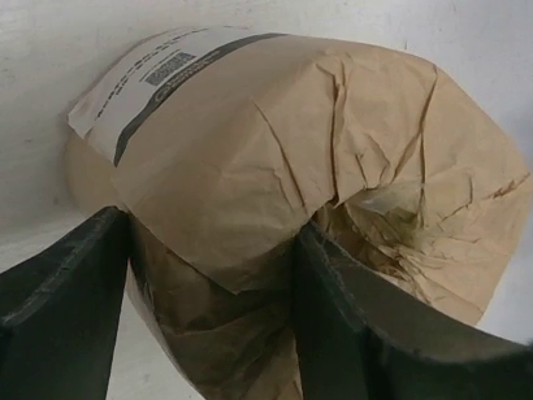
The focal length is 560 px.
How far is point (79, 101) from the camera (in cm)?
20.8
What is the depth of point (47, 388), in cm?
8.3
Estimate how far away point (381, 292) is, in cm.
9.1
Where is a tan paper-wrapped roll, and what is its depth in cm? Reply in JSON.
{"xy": [254, 133], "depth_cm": 11.6}
